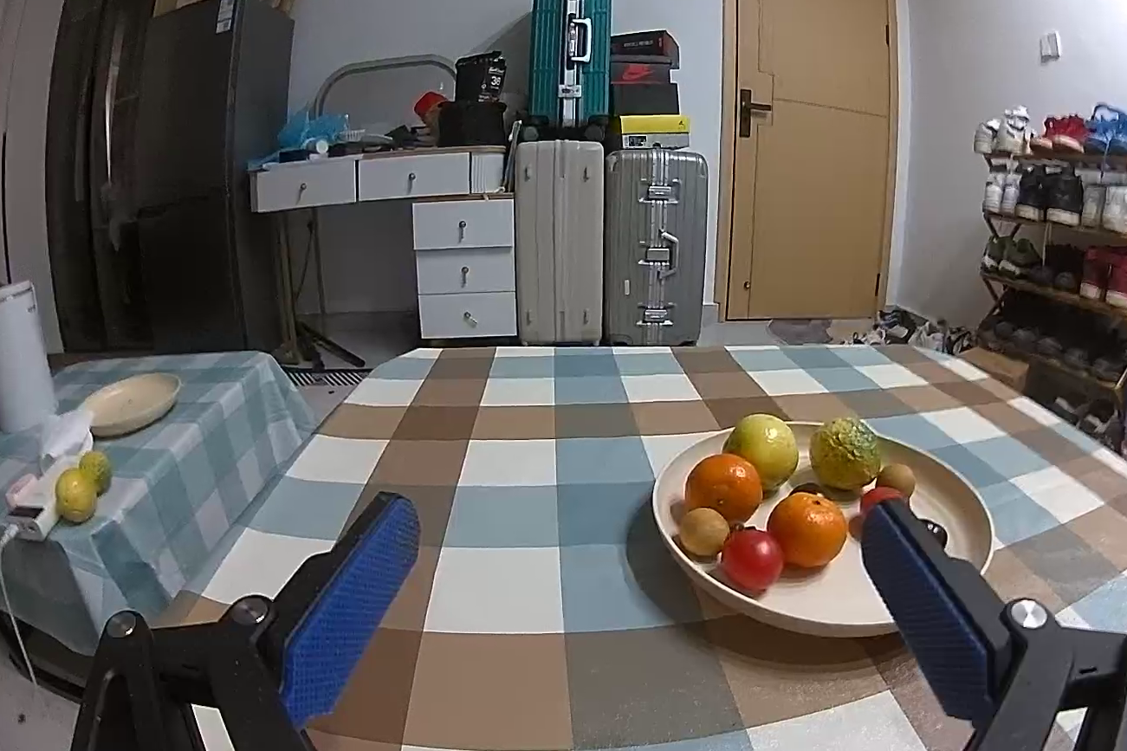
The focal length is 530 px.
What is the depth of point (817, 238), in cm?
257.0
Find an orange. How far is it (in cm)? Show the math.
Pixel: (722, 482)
Edge pixels: (688, 476), (763, 497)
Apparent span = sqrt((763 - 688)**2 + (497 - 476)**2) = 78 px
Real span ~ 4.4 cm
Depth = focal length * real span / apparent span = 530 * 4.4 / 78 = 29.9 cm
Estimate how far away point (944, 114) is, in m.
2.175
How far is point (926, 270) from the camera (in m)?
2.463
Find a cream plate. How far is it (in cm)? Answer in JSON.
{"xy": [833, 599], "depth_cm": 23.1}
